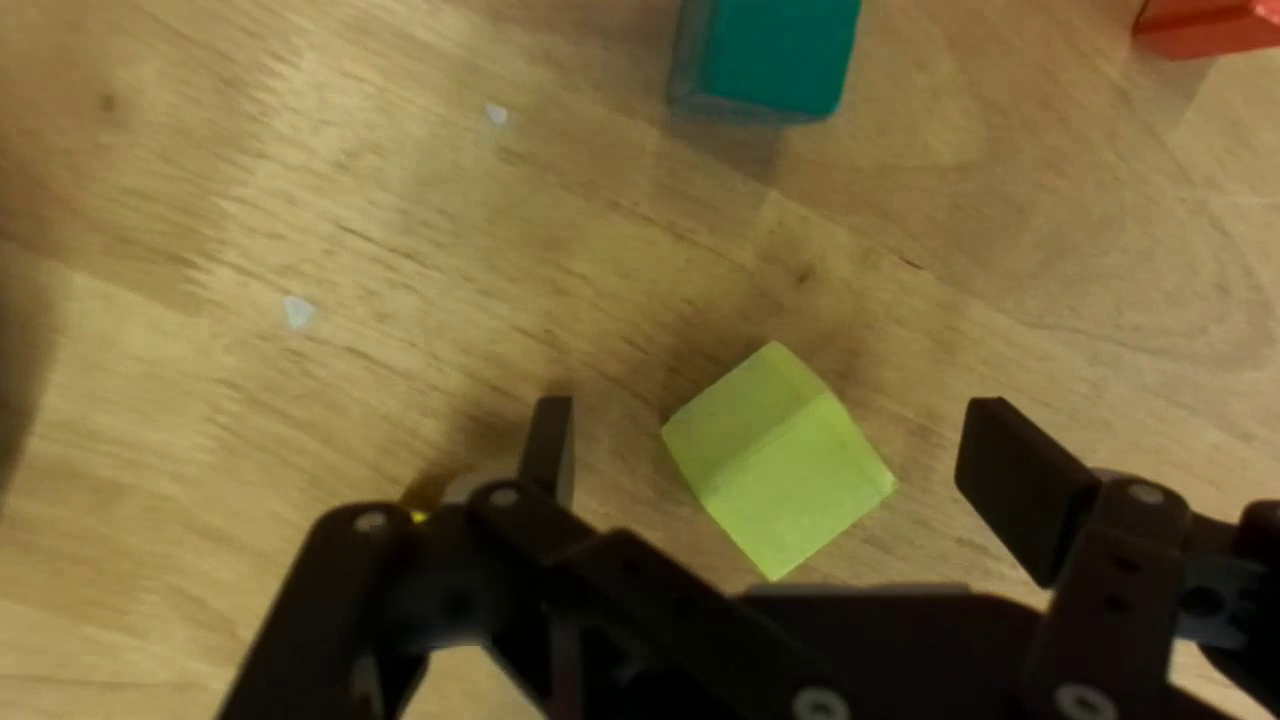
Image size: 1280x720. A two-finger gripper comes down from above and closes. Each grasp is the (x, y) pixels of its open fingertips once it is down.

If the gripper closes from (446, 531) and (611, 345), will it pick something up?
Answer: No

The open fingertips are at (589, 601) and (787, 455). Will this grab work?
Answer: No

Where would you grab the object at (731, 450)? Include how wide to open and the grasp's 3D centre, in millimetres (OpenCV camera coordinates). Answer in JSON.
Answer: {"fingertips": [[661, 514], [859, 356]], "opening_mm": 57, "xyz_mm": [26, 16, 166]}

